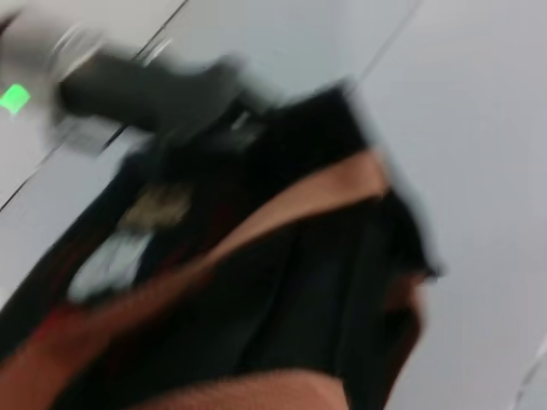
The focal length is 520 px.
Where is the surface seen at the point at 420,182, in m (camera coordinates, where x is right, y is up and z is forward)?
(0.191, 0.032, 0.705)

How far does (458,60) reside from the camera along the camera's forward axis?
774 millimetres

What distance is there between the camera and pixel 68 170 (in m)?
0.837

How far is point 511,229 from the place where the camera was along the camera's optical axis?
67.7cm

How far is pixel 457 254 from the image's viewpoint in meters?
0.677

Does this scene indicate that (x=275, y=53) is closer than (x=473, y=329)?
No

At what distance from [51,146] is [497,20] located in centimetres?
72.6

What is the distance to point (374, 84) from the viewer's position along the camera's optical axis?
0.782m

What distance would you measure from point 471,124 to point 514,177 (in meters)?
0.095

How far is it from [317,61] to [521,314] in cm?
46.9

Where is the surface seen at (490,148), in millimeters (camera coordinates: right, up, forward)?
(287, 79, 710)

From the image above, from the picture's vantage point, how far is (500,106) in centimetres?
73.2

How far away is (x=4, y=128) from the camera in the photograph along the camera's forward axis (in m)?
0.781

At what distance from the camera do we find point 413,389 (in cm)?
63.1

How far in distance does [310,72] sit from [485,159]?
29.3cm

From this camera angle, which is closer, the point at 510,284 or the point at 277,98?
the point at 510,284

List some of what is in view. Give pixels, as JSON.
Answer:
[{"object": "strap", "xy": [299, 205]}, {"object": "bag", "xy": [316, 282]}]
